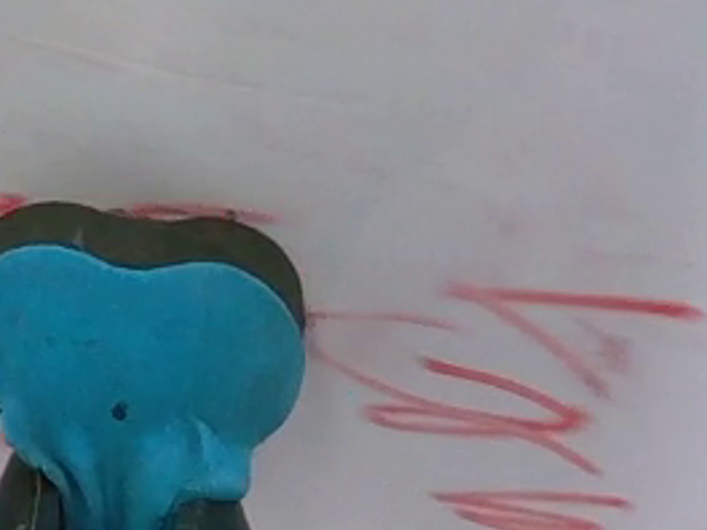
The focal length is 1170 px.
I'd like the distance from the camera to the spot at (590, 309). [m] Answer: around 0.131 m
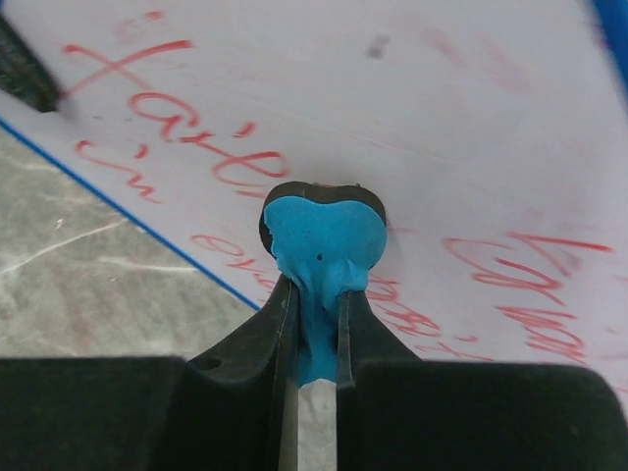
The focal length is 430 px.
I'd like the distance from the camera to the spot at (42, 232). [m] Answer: around 0.267 m
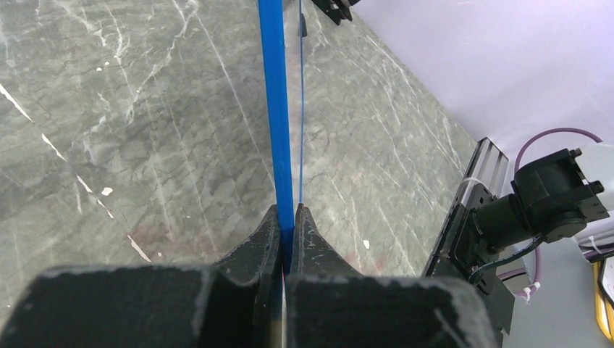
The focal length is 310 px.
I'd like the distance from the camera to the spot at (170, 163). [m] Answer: around 0.266 m
